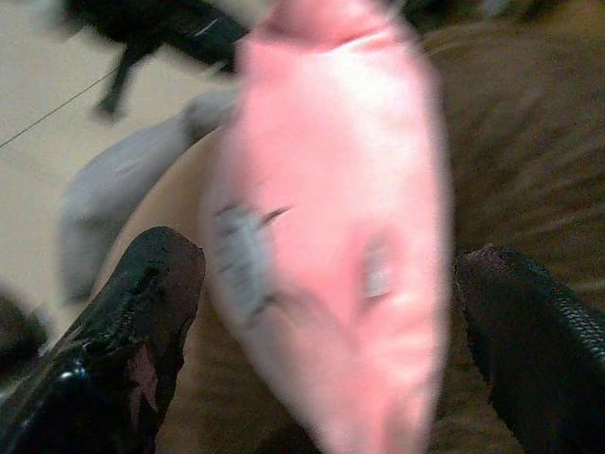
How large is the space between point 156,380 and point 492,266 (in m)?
0.075

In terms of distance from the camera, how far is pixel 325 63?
0.194 m

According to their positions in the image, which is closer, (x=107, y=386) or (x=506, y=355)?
(x=107, y=386)

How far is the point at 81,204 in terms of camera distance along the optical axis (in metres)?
0.554

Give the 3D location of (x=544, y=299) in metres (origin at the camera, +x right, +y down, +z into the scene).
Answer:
(0.046, 0.014, 0.071)

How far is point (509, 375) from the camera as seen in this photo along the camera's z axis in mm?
78

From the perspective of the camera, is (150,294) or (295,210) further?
(295,210)

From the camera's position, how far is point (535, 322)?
0.230ft

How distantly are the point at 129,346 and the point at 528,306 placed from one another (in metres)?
0.072

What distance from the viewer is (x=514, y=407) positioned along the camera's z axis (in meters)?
0.076

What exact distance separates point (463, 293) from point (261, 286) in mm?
105

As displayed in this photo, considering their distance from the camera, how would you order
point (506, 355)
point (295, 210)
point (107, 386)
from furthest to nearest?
point (295, 210) → point (506, 355) → point (107, 386)

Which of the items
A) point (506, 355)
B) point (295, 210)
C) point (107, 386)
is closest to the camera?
point (107, 386)

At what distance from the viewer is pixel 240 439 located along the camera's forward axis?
0.416 m

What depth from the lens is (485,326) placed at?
0.287 ft

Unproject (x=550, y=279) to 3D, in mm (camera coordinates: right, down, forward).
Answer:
(51, 11, 76)

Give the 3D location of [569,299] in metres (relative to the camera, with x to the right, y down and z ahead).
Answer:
(0.050, 0.014, 0.070)

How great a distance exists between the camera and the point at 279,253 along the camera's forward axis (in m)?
0.177

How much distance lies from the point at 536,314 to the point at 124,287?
76mm

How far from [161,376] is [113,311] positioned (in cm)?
1.6

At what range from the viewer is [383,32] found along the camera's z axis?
207 mm
